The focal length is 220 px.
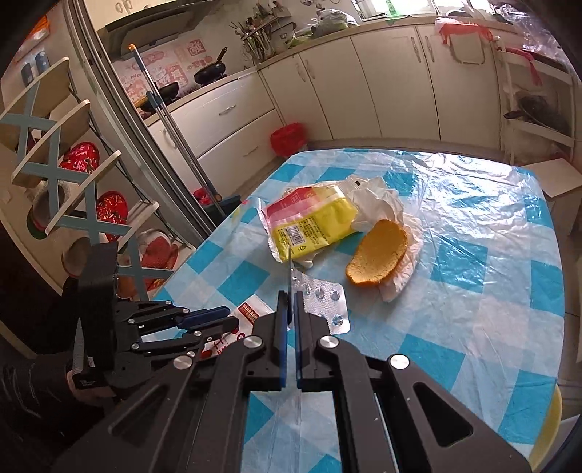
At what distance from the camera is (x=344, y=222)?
25.5 centimetres

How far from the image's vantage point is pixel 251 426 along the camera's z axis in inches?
5.45

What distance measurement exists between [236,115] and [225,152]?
27.4cm

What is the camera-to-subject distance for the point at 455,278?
16.1 centimetres

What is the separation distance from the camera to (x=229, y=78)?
1.12 m

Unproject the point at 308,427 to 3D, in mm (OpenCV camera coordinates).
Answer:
(13, 138, 126)

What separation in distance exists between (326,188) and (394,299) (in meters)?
0.17

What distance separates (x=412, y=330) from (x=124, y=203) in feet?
2.09

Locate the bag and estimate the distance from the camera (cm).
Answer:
(255, 309), 23.1 cm

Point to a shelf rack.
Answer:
(72,182)

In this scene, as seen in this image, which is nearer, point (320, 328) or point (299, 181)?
point (320, 328)

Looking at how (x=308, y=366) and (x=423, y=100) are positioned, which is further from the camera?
(x=423, y=100)

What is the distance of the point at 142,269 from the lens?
1.476 ft

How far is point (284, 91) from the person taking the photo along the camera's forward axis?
1298 millimetres

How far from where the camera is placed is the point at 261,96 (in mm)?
1341

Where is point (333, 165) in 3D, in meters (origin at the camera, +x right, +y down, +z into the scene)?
(0.078, -0.143, 0.386)

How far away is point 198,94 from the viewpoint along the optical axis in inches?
40.16

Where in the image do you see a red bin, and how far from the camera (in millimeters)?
(287, 136), 1364 millimeters

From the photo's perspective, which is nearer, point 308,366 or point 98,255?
point 308,366

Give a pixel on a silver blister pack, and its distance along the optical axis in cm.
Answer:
(327, 306), 14.6 cm

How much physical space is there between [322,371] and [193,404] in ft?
0.16
